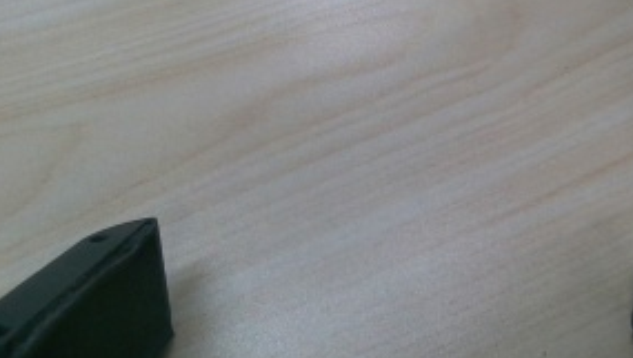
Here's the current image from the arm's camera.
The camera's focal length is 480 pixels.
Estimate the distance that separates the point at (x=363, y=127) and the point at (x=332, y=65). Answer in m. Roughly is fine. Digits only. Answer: 0.03
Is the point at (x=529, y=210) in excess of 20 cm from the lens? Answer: Nope
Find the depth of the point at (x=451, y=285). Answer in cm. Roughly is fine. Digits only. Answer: 12
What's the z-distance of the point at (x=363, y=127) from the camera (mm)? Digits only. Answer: 149
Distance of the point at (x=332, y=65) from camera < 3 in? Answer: Nope
